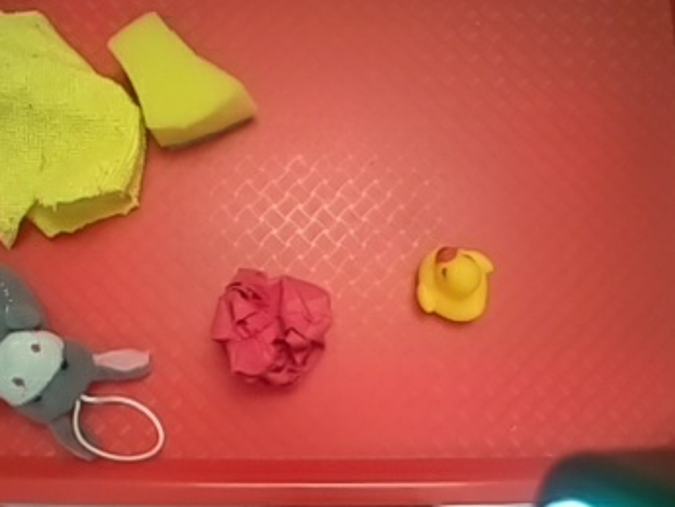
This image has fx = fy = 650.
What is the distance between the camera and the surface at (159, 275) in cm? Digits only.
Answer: 29
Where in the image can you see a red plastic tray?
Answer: (566, 79)
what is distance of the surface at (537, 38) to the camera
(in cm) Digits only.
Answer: 32
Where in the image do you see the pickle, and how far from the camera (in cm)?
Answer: pickle not found
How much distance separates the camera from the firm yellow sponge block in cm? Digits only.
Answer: 27
